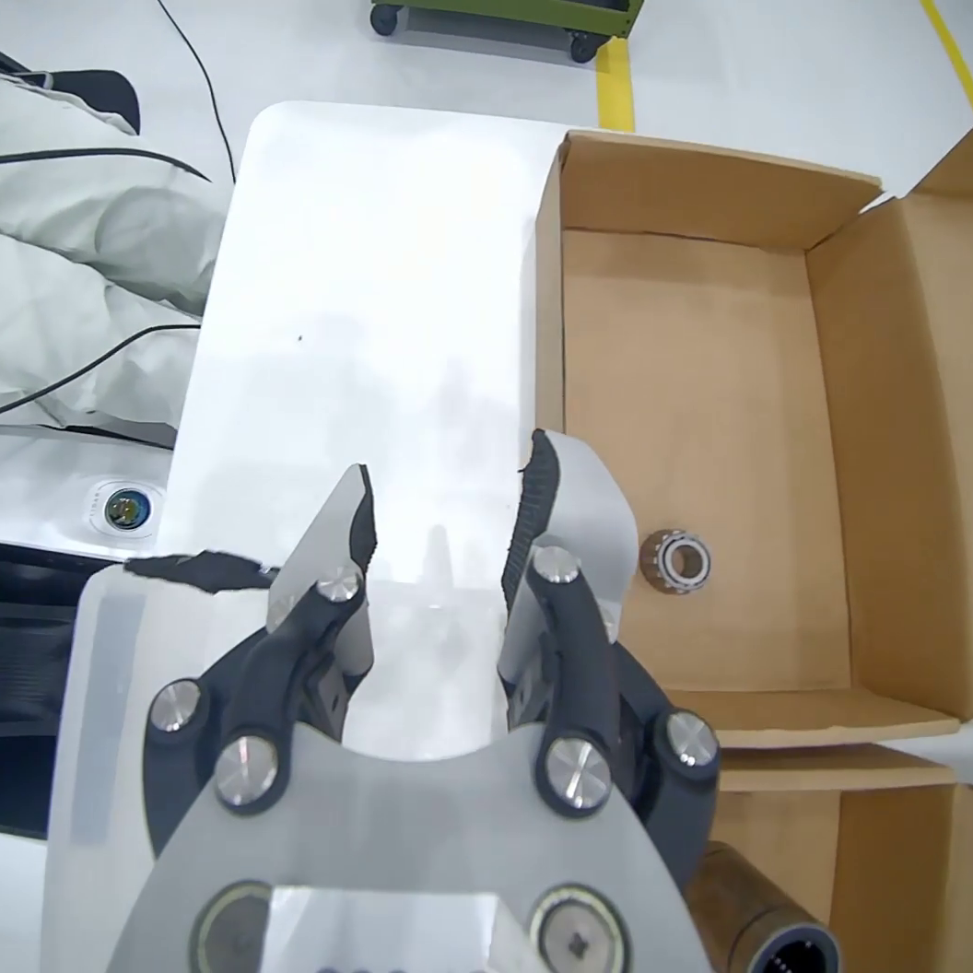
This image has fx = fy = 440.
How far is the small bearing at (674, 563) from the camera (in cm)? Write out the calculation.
Real size ≈ 3.7 cm
Edges: (674, 529), (674, 594)
Apparent size = 594 − 529 = 65 px
Distance = focal length × real size / apparent size = 440 × 3.7 / 65 = 25.0 cm
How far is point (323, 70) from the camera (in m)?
1.080
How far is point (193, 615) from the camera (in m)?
0.252
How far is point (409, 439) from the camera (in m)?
0.275
